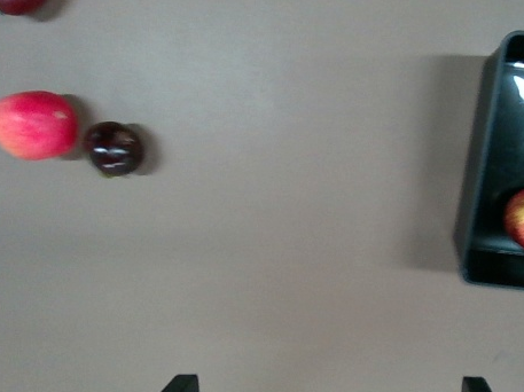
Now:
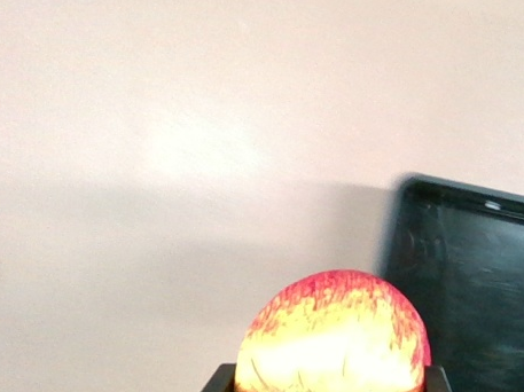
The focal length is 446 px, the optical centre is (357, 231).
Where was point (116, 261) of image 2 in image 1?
[268, 134]
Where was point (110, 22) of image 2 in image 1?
out of view
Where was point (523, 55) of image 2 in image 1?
out of view
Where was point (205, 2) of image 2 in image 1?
out of view
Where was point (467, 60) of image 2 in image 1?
out of view
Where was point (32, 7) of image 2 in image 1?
out of view
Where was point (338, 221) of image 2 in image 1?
[437, 84]
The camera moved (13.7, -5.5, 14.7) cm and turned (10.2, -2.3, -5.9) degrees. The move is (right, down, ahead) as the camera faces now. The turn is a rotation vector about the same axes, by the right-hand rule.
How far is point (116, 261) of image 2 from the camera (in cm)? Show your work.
In image 1: (268, 134)
Lens distortion: small
Corrected for the turn = (268, 134) rotated by (-10.2, 2.3, 5.9) degrees = (294, 208)
Parallax in x = 294 - 116 = 178 px
Pixels from centre = 294 - 357 = -63 px
Depth = (focal length · move right - pixels from centre · move ahead) / parallax = (446 · 13.7 - (-63) · 14.7) / 178 = (6110.2 - (-926.1)) / 178 = 7036.3 / 178 = 39.5 cm
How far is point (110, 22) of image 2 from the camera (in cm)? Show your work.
In image 1: out of view, so can't triangulate
Depth ≈ 37.2 cm
